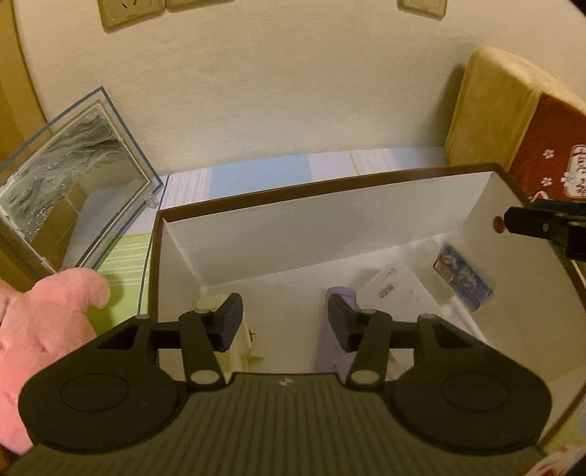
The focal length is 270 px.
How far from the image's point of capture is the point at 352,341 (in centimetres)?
9.5

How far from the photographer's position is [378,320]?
0.091 m

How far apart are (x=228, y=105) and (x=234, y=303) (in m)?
0.307

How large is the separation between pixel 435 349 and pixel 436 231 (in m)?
0.279

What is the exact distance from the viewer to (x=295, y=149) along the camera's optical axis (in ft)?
1.370

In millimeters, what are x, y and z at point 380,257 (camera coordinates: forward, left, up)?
(295, -107, -28)

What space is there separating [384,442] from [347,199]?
19.6 centimetres

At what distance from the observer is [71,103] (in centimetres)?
26.4

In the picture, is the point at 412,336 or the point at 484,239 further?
the point at 484,239

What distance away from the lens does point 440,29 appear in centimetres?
27.4

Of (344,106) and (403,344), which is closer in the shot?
(403,344)

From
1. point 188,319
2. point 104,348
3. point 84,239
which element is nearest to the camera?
point 104,348

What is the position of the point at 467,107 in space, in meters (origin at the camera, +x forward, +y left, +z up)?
(0.305, -0.267, 0.185)

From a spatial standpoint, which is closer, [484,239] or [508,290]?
[508,290]

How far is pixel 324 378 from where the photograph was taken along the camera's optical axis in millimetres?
60

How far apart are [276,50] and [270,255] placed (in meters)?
0.257

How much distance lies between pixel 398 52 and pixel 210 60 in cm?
26.3

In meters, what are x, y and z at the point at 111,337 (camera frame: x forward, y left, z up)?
(0.072, 0.057, -0.034)

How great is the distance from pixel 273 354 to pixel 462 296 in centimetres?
20.5

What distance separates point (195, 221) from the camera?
201 millimetres

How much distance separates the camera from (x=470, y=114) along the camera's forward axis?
30.0cm

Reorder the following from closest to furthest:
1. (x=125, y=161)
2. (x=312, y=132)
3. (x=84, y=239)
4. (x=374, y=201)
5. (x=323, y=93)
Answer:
(x=374, y=201)
(x=84, y=239)
(x=125, y=161)
(x=323, y=93)
(x=312, y=132)

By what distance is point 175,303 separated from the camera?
187 mm
